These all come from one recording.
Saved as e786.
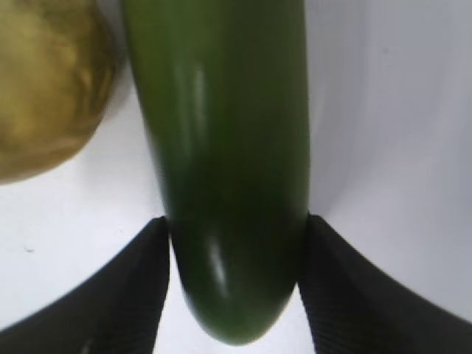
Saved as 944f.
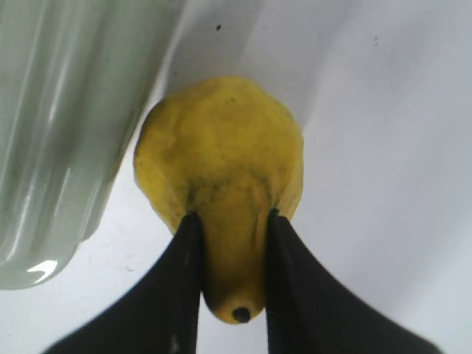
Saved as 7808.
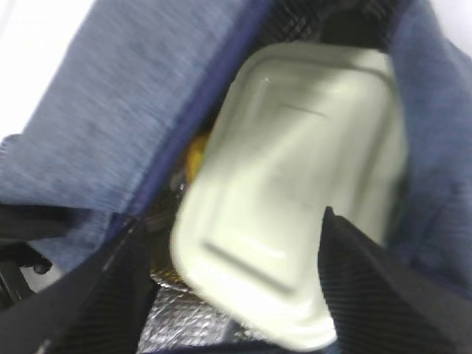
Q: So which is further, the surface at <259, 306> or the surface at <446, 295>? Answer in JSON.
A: {"value": "surface at <259, 306>"}
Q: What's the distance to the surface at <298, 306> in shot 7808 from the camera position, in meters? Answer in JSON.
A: {"value_m": 0.17}
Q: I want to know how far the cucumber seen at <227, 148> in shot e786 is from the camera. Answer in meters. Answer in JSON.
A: {"value_m": 0.09}
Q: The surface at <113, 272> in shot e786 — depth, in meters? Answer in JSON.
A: {"value_m": 0.08}
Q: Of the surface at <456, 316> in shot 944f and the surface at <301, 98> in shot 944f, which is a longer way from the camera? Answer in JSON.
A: {"value": "surface at <456, 316> in shot 944f"}
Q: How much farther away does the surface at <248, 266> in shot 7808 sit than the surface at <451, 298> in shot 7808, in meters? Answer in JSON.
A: {"value_m": 0.11}
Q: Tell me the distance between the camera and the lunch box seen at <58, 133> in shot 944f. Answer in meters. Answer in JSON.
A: {"value_m": 0.16}
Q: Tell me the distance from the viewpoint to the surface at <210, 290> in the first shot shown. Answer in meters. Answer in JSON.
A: {"value_m": 0.11}
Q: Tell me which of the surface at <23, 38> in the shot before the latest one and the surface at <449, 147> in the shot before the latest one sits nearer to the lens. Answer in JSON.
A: {"value": "surface at <23, 38> in the shot before the latest one"}
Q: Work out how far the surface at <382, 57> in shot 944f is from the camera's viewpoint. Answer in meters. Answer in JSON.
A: {"value_m": 0.17}
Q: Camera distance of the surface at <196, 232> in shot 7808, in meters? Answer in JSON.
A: {"value_m": 0.20}
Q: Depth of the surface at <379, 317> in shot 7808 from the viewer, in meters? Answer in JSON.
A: {"value_m": 0.08}
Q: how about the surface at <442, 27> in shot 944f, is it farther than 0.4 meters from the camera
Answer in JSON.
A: {"value": false}
